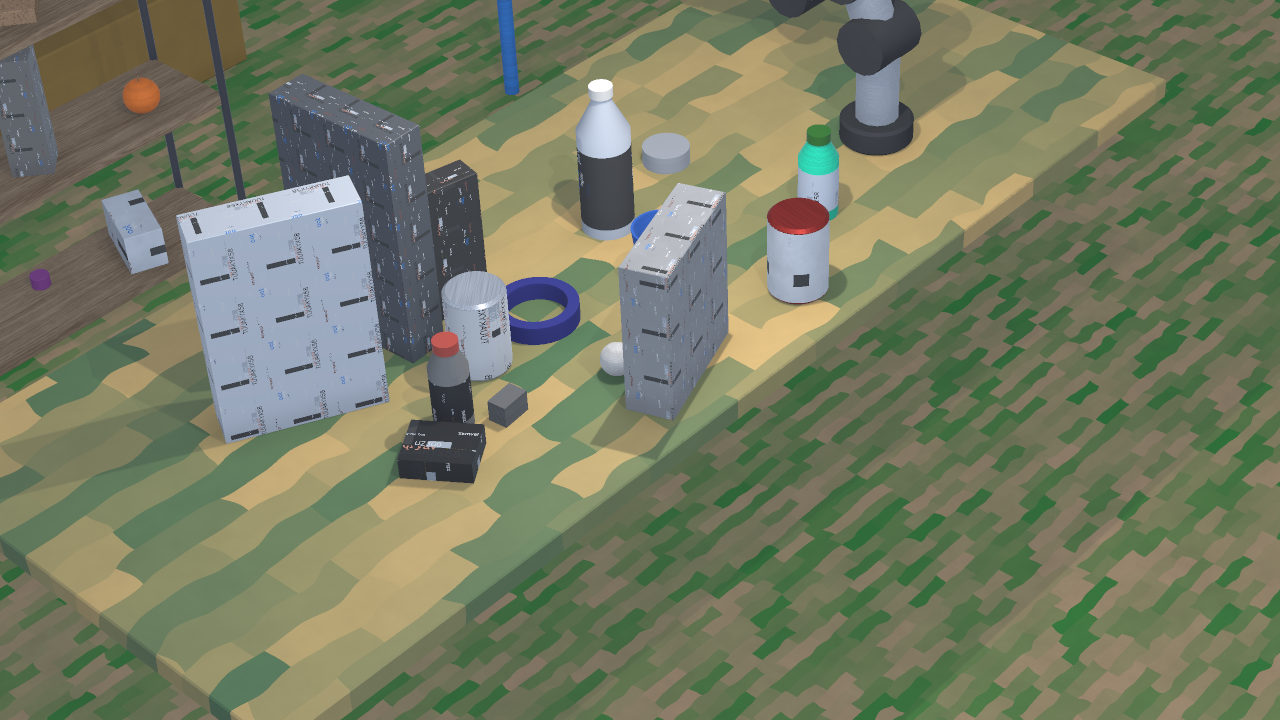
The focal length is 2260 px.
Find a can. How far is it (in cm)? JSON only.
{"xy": [479, 322], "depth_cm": 256.9}
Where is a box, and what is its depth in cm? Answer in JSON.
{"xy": [285, 307], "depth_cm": 247.4}
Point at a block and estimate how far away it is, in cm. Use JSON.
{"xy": [507, 405], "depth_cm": 254.6}
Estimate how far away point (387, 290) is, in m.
2.612
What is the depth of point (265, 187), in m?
4.121
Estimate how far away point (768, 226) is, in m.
2.675
